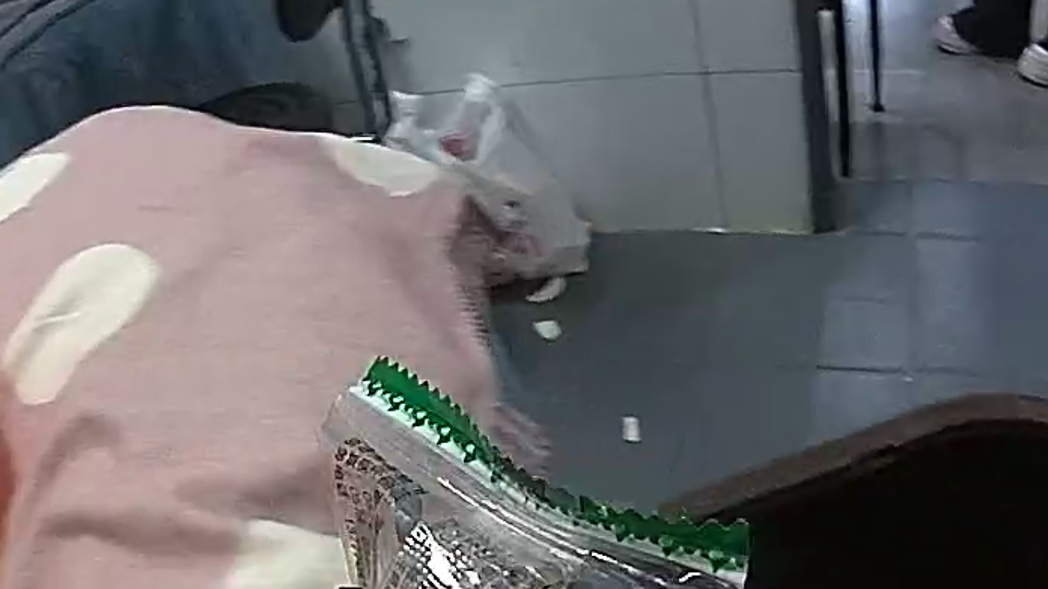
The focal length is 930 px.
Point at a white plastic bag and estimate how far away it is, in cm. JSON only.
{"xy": [469, 133], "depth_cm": 132.1}
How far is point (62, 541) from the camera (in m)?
0.254
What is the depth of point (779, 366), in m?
1.203
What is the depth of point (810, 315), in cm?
126.2
